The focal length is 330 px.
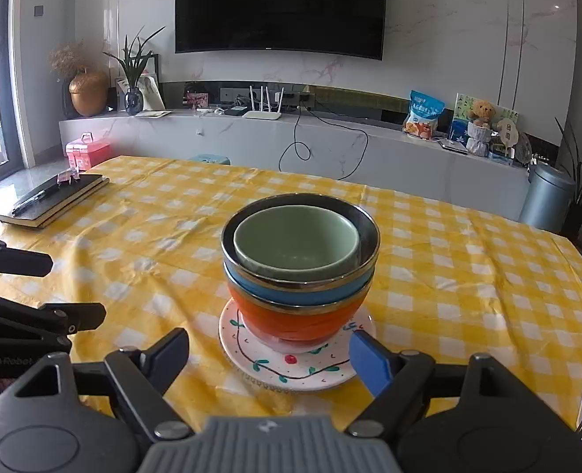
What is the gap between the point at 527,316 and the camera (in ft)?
1.149

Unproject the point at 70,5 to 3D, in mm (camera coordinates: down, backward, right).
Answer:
(-1895, -1688, -1693)

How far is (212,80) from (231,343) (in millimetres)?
1954

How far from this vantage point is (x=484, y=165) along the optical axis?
1.449 m

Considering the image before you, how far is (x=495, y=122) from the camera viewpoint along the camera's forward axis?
1.479 metres

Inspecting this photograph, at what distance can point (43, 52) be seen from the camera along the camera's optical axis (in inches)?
66.56

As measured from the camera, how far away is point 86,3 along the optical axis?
1682mm

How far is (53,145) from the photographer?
210.8cm

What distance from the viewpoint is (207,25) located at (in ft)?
5.202

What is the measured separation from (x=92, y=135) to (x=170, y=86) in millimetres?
659

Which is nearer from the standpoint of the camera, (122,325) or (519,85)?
(122,325)

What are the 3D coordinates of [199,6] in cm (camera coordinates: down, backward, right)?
(-134.8, -152.6, -50.0)

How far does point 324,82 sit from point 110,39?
1.571 meters

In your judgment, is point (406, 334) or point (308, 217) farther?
point (406, 334)

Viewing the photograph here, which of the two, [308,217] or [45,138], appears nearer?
[308,217]

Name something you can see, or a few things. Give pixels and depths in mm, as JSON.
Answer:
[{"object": "TV cabinet", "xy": [276, 134], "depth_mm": 1670}, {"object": "white painted plate", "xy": [297, 366], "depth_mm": 267}, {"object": "pen", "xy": [26, 204], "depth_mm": 467}, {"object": "green bowl", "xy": [297, 240], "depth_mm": 286}, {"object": "blue bowl", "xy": [297, 295], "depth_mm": 220}, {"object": "orange bowl", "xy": [297, 318], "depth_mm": 233}]

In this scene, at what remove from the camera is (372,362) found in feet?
0.355

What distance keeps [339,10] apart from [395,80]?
48.3cm
